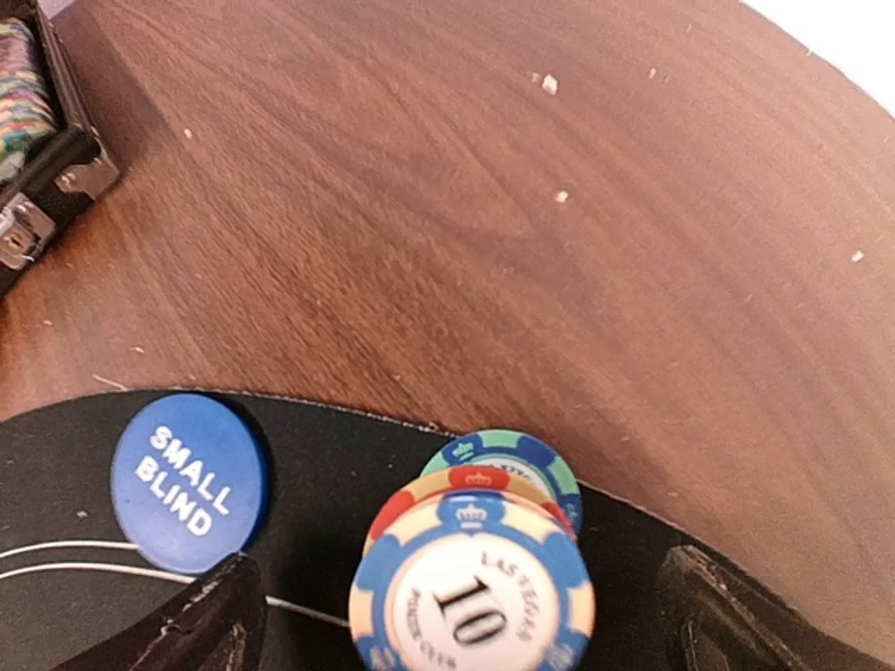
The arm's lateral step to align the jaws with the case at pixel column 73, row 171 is 14.0 cm left.
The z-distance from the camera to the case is 12.8 cm.
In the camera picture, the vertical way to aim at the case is up.
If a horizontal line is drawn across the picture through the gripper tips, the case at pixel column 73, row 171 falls above it.
